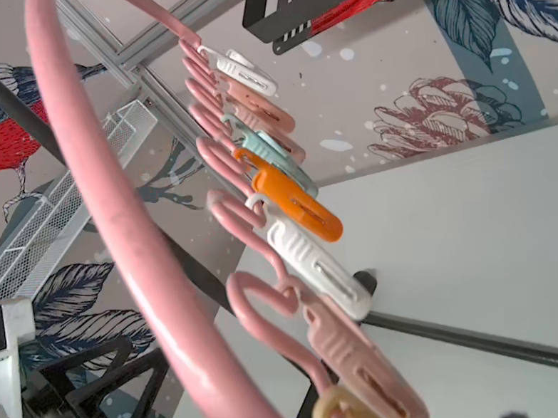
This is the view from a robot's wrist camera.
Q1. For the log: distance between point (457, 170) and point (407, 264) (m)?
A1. 0.168m or so.

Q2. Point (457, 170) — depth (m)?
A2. 0.751m.

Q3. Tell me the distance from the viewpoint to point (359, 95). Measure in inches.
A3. Looks like 32.9in.

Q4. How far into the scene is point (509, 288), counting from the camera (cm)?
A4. Roughly 58.4cm from the viewpoint.

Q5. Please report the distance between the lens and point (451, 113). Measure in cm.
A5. Around 78.8cm.

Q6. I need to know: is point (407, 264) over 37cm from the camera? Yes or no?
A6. yes

